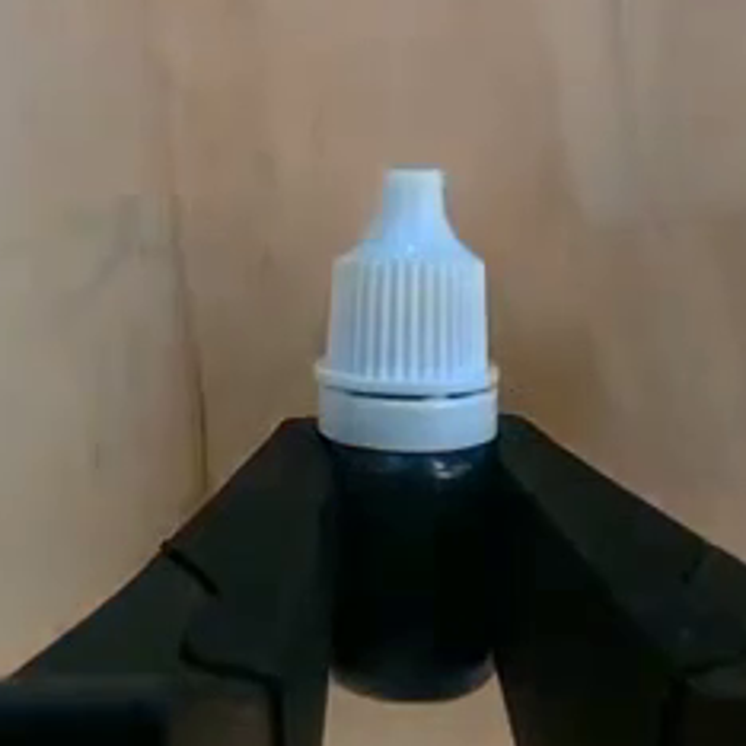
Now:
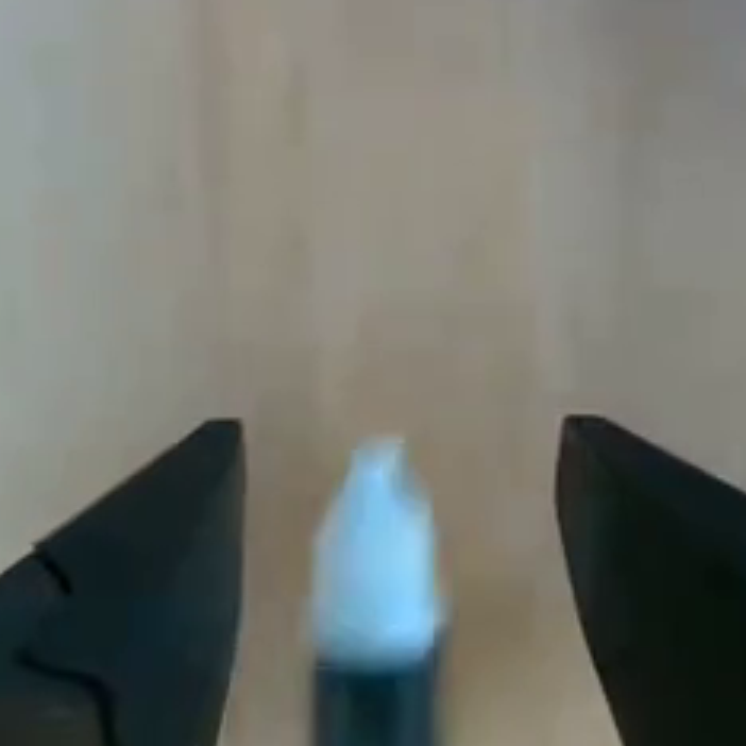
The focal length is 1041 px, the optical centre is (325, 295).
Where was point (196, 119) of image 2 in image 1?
out of view
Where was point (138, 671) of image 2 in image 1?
on the gripper
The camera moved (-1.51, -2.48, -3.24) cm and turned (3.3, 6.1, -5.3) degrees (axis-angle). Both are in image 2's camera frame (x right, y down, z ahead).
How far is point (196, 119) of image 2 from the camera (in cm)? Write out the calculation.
In image 1: out of view, so can't triangulate
Depth by eye ≈ 15.5 cm
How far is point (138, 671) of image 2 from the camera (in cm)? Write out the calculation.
In image 1: it moves with the camera, so can't triangulate
Depth by eye ≈ 6.6 cm
